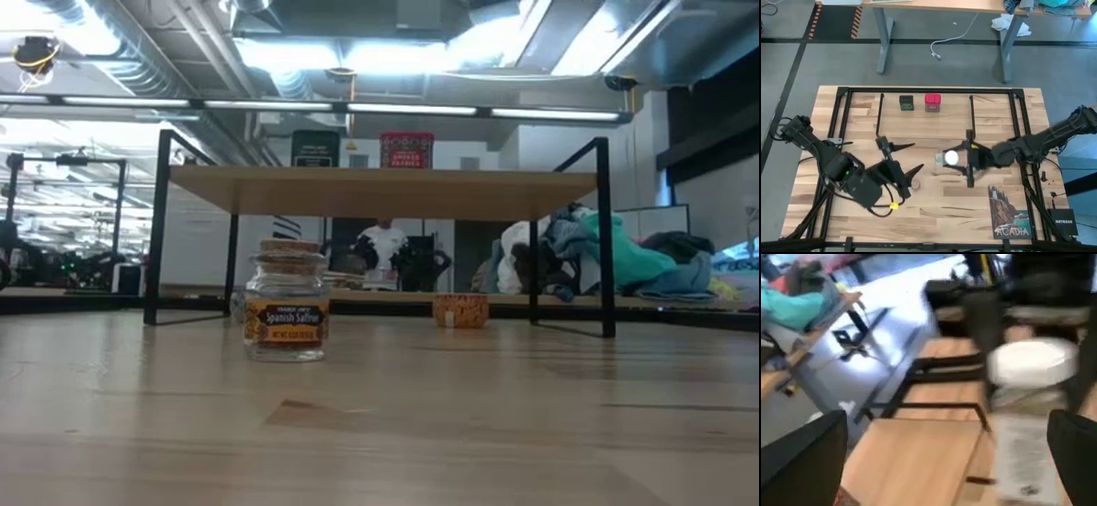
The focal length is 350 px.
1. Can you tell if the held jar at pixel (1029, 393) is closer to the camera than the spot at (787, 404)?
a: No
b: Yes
b
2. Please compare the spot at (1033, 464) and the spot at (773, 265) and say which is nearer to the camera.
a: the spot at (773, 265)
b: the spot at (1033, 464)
b
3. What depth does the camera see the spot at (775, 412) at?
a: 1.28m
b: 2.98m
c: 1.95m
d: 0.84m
b
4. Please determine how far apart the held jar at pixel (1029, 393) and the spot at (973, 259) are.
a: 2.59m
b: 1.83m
a
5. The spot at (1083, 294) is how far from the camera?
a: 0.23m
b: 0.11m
a
